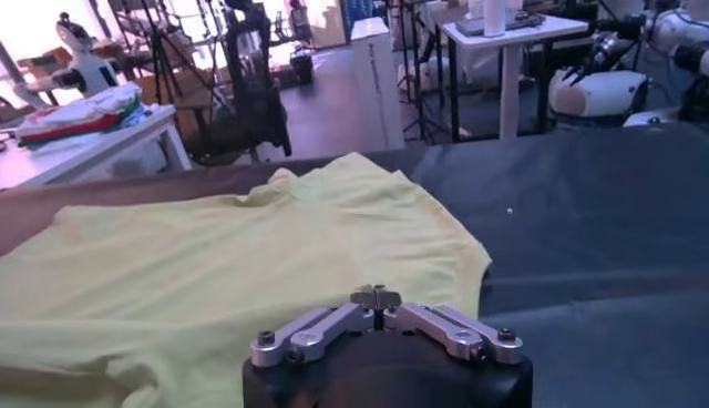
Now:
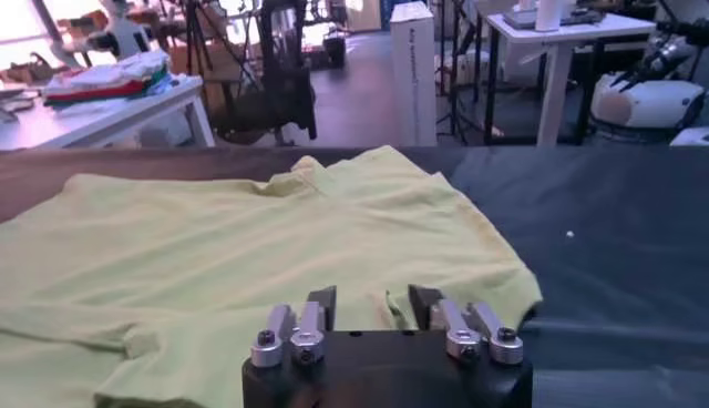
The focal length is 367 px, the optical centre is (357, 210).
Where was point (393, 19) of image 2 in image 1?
[353, 36]
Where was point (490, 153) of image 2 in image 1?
[444, 150]
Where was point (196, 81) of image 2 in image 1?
[169, 110]
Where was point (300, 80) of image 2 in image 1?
[271, 99]
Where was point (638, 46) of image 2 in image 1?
[586, 41]
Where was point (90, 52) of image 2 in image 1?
[55, 90]
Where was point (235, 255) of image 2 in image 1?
[225, 260]
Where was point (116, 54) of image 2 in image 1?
[83, 90]
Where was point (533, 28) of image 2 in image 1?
[482, 34]
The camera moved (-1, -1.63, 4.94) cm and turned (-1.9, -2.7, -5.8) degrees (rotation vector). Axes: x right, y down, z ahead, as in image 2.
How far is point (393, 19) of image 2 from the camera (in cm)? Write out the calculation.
Match in image 1: (353, 36)
Lens distortion: small
Corrected for the turn = (353, 36) rotated by (1.9, 2.7, 5.8) degrees = (389, 22)
Parallax in x = 389 − 393 = -4 px, too small to triangulate
Estimated depth ≈ 104.3 cm
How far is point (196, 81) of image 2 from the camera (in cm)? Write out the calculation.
Match in image 1: (169, 110)
Lens distortion: small
Corrected for the turn = (169, 110) rotated by (1.9, 2.7, 5.8) degrees = (200, 82)
Parallax in x = 200 − 196 = 4 px, too small to triangulate
Estimated depth ≈ 116.8 cm
